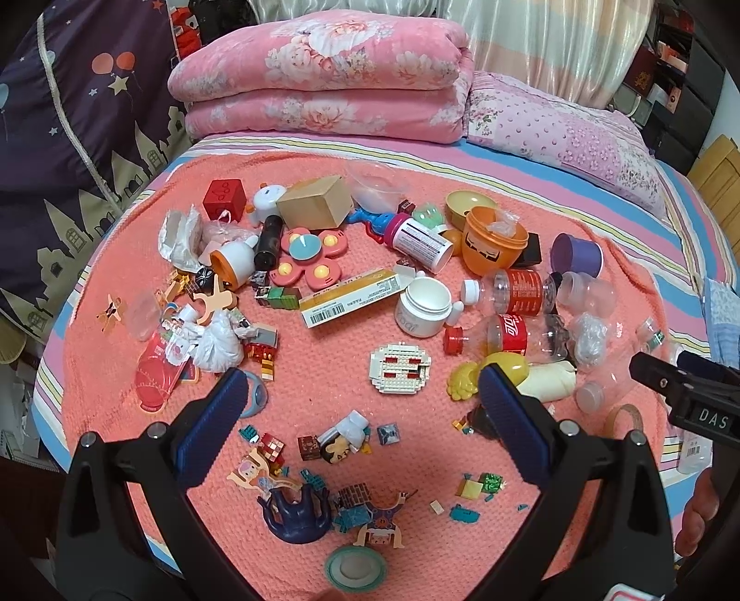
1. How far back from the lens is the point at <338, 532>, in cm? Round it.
21 cm
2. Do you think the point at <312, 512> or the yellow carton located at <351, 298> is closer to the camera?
the point at <312, 512>
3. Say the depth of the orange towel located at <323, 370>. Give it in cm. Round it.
32 cm
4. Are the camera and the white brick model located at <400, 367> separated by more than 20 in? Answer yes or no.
no
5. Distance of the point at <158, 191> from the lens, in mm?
484 mm
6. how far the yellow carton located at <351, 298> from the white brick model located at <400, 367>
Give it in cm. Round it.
9 cm
